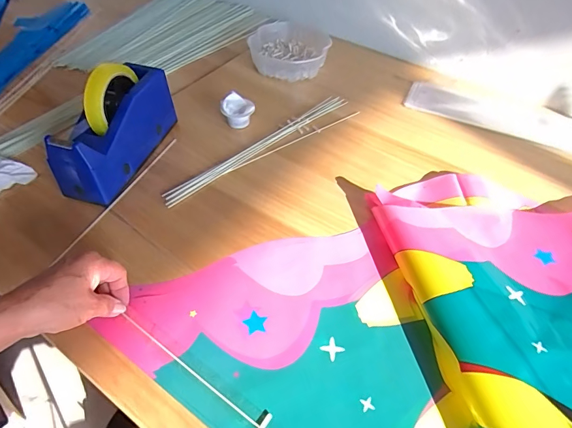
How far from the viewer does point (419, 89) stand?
719mm

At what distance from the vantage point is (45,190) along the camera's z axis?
0.522 metres

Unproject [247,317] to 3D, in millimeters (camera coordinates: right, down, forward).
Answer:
(-41, 111, 408)

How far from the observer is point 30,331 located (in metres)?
0.312

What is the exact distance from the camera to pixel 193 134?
2.031 feet

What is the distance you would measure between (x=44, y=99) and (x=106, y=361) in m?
0.537

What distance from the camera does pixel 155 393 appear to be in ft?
1.176

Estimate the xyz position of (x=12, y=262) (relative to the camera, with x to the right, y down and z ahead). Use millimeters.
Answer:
(-326, 58, 451)

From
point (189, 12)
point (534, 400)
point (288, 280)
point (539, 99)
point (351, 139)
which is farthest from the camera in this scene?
point (189, 12)

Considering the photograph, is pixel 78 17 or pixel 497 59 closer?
pixel 497 59

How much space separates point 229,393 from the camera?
357 mm

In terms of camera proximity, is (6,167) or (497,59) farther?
(497,59)

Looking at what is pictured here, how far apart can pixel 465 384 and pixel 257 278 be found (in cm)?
23.1

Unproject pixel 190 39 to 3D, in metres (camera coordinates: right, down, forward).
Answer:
(-0.209, -0.382, 0.828)

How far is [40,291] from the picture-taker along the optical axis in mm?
318

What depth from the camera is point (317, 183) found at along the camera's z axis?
1.808 feet

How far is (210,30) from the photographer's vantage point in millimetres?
871

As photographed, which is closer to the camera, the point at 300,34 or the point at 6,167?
the point at 6,167

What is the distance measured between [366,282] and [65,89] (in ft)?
2.112

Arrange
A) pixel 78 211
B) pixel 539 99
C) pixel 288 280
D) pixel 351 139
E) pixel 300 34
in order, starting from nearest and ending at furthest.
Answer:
pixel 288 280 → pixel 78 211 → pixel 351 139 → pixel 539 99 → pixel 300 34

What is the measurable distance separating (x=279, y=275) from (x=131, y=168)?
263 millimetres

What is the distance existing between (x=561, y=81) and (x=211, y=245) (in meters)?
0.670

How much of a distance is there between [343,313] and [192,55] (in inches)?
24.98
